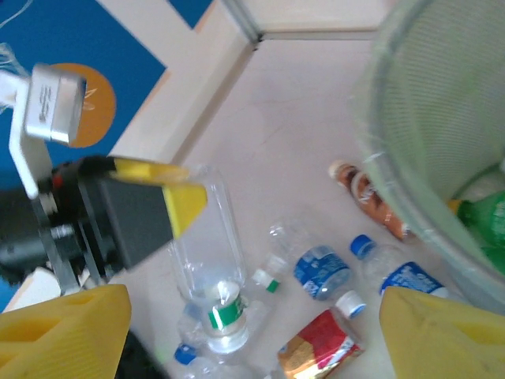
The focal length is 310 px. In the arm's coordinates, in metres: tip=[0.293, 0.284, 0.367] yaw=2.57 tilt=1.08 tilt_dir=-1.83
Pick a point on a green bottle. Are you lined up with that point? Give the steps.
Green bottle: at (483, 215)
Spot straight below the gripper: (406, 352)
Offset right in the image ≈ 0.112 m
Offset up in the image ≈ 0.127 m
Image right, in the arm's axes = (cos(yaw), sin(yaw)) = (cos(2.57), sin(2.57)) = (-0.841, 0.541)
Image up, in the arm's axes = (-sin(yaw), cos(yaw)) = (-0.541, -0.841)
Move = offset right · image right + offset up · image up = 0.112 · (-0.841, 0.541) + 0.127 · (-0.541, -0.841) = (-0.163, -0.046) m
Target = tip + move = (0.293, 0.284) + (-0.163, -0.046) = (0.130, 0.238) m
Length of the move = √((-0.163)² + (-0.046)²) = 0.169 m
Lined up (within 0.02 m)? 0.169 ≥ 0.02, so no
